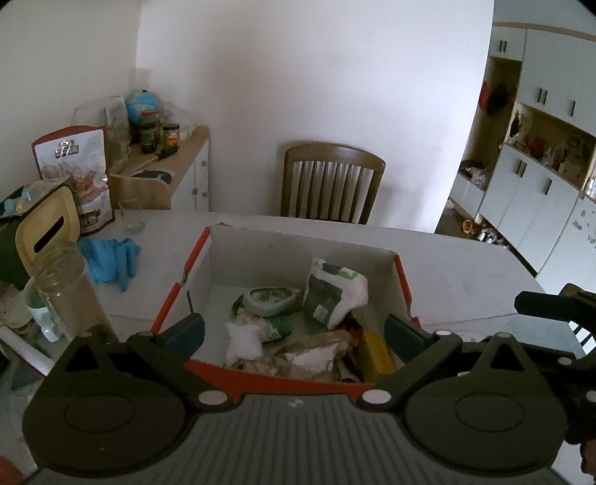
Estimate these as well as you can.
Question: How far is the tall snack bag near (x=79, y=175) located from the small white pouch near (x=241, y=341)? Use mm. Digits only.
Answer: 446

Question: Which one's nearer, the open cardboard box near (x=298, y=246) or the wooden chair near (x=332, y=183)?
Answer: open cardboard box

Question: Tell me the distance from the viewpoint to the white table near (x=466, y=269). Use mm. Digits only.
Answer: 562

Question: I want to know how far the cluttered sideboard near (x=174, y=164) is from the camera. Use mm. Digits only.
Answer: 757

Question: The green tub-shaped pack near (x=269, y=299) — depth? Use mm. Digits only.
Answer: 358

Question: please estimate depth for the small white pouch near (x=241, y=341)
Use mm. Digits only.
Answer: 310

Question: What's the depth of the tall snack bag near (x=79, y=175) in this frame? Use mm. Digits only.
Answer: 410

